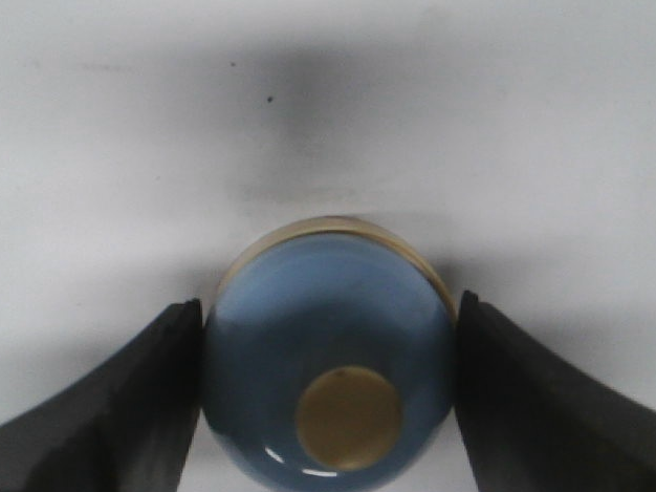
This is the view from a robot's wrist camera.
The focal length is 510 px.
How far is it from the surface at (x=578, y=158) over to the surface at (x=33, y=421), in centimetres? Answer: approx. 14 centimetres
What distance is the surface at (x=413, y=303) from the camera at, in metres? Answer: approx. 0.10 metres
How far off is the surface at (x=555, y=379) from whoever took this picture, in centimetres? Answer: approx. 8 centimetres
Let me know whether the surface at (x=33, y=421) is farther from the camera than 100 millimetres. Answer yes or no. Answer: no
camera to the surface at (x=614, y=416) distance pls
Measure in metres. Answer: approx. 0.07 metres
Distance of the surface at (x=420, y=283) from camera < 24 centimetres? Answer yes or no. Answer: yes
